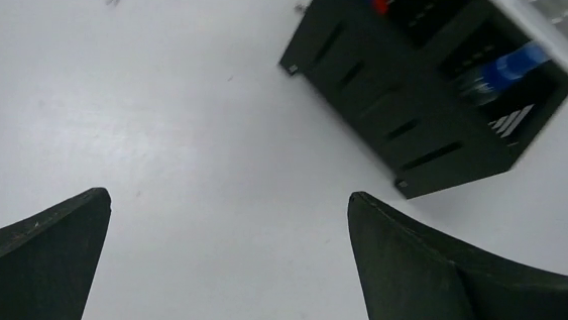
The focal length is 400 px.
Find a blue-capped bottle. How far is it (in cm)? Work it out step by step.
Position in the image: (483, 83)
Opposite edges: (496, 59), (509, 86)
Size in pixels = sqrt((509 - 496)**2 + (86 - 59)**2) = 30 px
Real size ~ 2.2 cm
Depth = focal length * real size / size in pixels = 400 * 2.2 / 30 = 29.3 cm
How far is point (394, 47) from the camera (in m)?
0.28
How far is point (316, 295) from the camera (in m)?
0.35
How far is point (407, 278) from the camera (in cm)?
9.7
